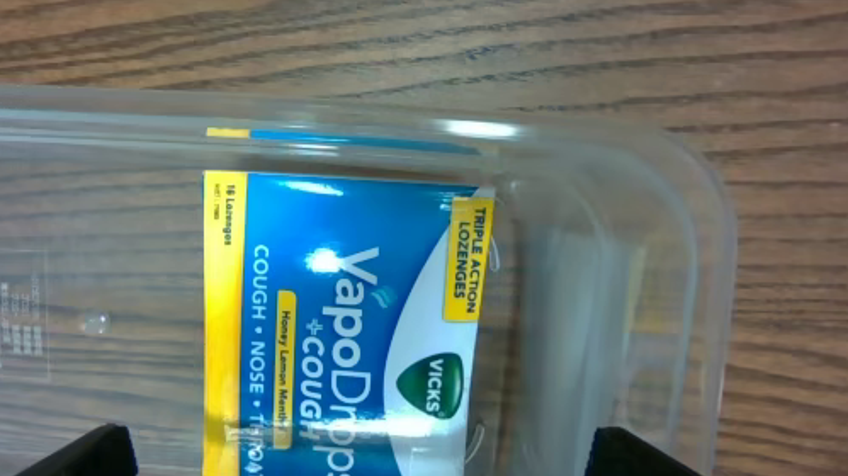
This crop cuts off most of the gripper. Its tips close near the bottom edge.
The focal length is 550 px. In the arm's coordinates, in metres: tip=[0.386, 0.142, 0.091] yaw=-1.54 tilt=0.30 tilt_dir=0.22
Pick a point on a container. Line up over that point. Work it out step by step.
Container: at (29, 184)
Going straight down, the gripper lands at: (365, 351)
Error right in the image ≈ -0.124 m
Error up in the image ≈ 0.046 m
Image right, in the arm's axes = (cos(yaw), sin(yaw)) = (cos(-1.54), sin(-1.54)) = (0.031, -1.000)
Image up, in the arm's axes = (-sin(yaw), cos(yaw)) = (1.000, 0.031)
Move = error right * image right + error up * image up = -0.124 * (0.031, -1.000) + 0.046 * (1.000, 0.031) = (0.042, 0.125) m
New position = tip + move = (0.386, 0.142) + (0.042, 0.125) = (0.428, 0.267) m
Length of the move = sqrt(0.042^2 + 0.125^2) = 0.132 m
Already lined up (within 0.02 m)? 0.132 >= 0.02, so no
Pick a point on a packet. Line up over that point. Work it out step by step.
Packet: at (347, 257)
Going straight down, the gripper lands at: (365, 351)
Error right in the image ≈ -0.005 m
Error up in the image ≈ 0.026 m
Image right, in the arm's axes = (cos(yaw), sin(yaw)) = (cos(-1.54), sin(-1.54)) = (0.031, -1.000)
Image up, in the arm's axes = (-sin(yaw), cos(yaw)) = (1.000, 0.031)
Move = error right * image right + error up * image up = -0.005 * (0.031, -1.000) + 0.026 * (1.000, 0.031) = (0.026, 0.006) m
New position = tip + move = (0.386, 0.142) + (0.026, 0.006) = (0.412, 0.148) m
Length of the move = sqrt(0.026^2 + 0.006^2) = 0.027 m
Already lined up (within 0.02 m)? 0.027 >= 0.02, so no
